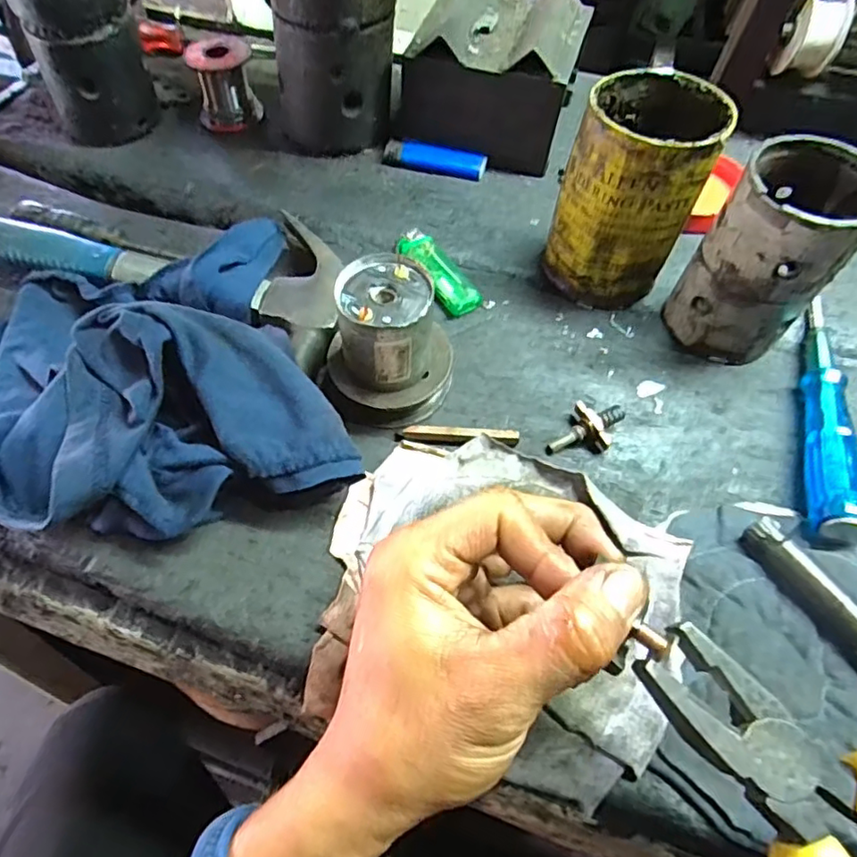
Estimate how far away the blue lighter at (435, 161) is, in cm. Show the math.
Edge pixels: (384, 150), (486, 168)
Actual span ≈ 8.1 cm
Span in pixels = √((486 - 384)² + (168 - 150)²) = 104 px
Focal length ≈ 600 px
Distance from the camera = focal length · actual span / span in pixels = 600 · 8.1 / 104 = 46.7 cm
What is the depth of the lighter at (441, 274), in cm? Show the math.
Edge pixels: (405, 233), (471, 313)
Actual span ≈ 7.0 cm
Span in pixels = √((471 - 405)² + (313 - 233)²) = 104 px
Distance from the camera = focal length · actual span / span in pixels = 600 · 7.0 / 104 = 40.4 cm
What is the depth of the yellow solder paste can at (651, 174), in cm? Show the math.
Edge pixels: (683, 72), (567, 298)
Actual span ≈ 15.4 cm
Span in pixels = √((683 - 567)² + (298 - 72)²) = 254 px
Distance from the camera = focal length · actual span / span in pixels = 600 · 15.4 / 254 = 36.4 cm
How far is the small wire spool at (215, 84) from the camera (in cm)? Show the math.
Edge pixels: (220, 35), (220, 133)
Actual span ≈ 8.1 cm
Span in pixels = 133 - 35 = 98 px
Distance from the camera = focal length · actual span / span in pixels = 600 · 8.1 / 98 = 49.6 cm
